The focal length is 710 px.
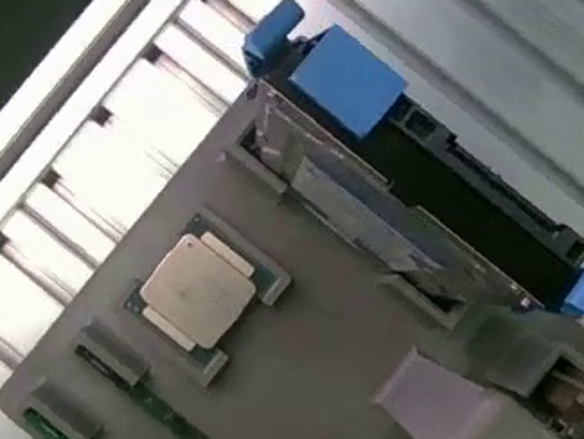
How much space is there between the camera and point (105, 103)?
34.8 centimetres

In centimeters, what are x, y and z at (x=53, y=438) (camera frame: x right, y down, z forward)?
(-10.6, 9.7, 30.5)

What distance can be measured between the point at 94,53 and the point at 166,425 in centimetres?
18.6

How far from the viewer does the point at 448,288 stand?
0.864 feet

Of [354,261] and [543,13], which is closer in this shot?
[354,261]

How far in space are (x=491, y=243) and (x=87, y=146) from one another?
221 mm

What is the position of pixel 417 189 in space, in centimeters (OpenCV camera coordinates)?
(3.4, -0.8, 19.6)

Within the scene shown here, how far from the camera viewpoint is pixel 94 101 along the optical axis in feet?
1.141

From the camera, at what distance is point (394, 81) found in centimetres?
19.3

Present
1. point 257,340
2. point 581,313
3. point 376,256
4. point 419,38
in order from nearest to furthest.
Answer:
point 581,313, point 376,256, point 257,340, point 419,38

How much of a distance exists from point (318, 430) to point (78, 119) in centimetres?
19.1

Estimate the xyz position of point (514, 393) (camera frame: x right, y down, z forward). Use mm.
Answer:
(99, 77, 315)

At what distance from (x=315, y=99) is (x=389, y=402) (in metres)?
0.179

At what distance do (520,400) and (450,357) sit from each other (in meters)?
0.037

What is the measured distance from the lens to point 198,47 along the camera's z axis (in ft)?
1.158

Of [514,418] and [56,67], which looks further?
[56,67]

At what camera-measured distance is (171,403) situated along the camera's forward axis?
332mm

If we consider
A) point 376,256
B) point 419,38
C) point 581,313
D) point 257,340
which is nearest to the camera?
point 581,313

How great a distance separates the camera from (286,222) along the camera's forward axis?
34.0 centimetres

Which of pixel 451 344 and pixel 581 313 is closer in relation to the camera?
pixel 581 313

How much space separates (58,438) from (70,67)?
0.582 feet

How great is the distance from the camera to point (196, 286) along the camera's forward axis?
322 millimetres

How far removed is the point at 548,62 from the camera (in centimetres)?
36.2
